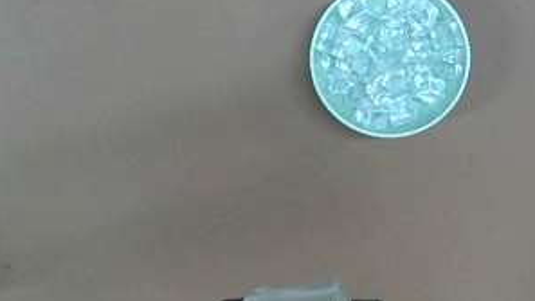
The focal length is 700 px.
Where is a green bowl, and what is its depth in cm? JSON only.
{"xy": [388, 44], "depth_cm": 60.0}
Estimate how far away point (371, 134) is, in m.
0.60
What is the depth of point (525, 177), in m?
0.65
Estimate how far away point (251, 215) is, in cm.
66.5
